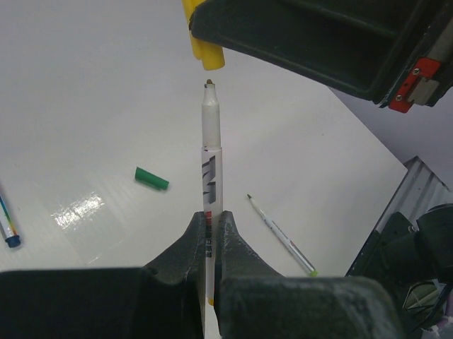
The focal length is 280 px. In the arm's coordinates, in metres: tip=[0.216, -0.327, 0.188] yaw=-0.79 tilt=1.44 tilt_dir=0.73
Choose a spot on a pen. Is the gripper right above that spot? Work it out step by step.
Pen: pixel (211, 156)
Spot straight below the gripper: (214, 218)
Offset right in the picture ≈ -0.014 m
Offset up in the picture ≈ 0.016 m
Picture right, in the arm's axes = (cos(yaw), sin(yaw)) = (cos(-0.79), sin(-0.79)) = (0.704, -0.710)
Picture up, in the arm's axes = (-sin(yaw), cos(yaw)) = (0.710, 0.704)
Move = offset right · picture right + offset up · picture up = -0.014 · (0.704, -0.710) + 0.016 · (0.710, 0.704) = (0.002, 0.021) m
Target = tip + move = (0.216, -0.327) + (0.002, 0.021) = (0.218, -0.306) m
Distance to move = √(0.002² + 0.021²) = 0.021 m
Lined up (within 0.02 m)? 0.021 ≥ 0.02, so no
